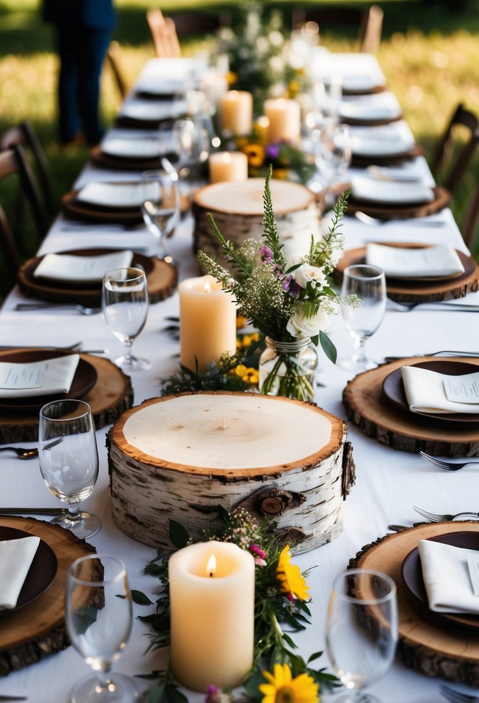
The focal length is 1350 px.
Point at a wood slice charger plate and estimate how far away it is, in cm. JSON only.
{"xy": [93, 290], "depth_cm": 241.6}
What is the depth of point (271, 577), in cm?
154.4
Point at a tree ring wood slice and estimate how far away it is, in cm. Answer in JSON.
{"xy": [227, 463], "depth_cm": 165.9}
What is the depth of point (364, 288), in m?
2.08
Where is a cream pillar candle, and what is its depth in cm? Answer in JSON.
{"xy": [211, 614], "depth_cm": 142.2}
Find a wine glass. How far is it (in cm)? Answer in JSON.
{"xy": [69, 461], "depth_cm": 164.9}
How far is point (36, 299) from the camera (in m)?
2.43
